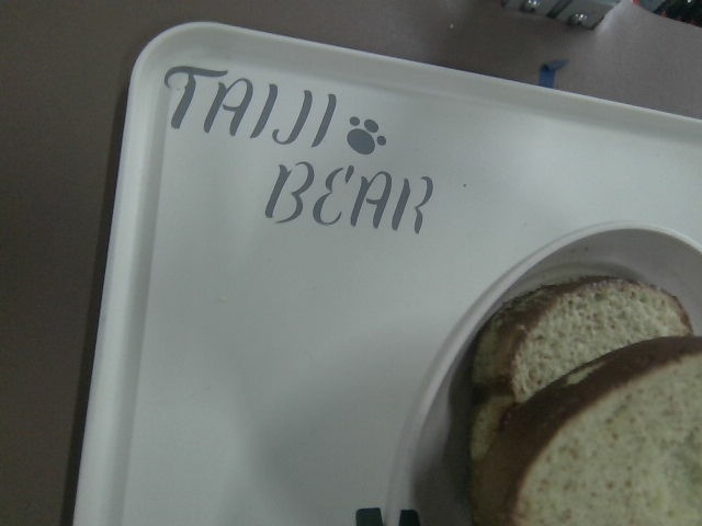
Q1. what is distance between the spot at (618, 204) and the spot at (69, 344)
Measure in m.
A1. Just about 0.292 m.

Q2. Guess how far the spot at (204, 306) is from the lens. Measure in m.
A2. Looks like 0.221 m.

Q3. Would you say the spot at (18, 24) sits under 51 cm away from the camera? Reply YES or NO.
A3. YES

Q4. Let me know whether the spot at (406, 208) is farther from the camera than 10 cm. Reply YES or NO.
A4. YES

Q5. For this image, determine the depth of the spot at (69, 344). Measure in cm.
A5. Its depth is about 20.4 cm.

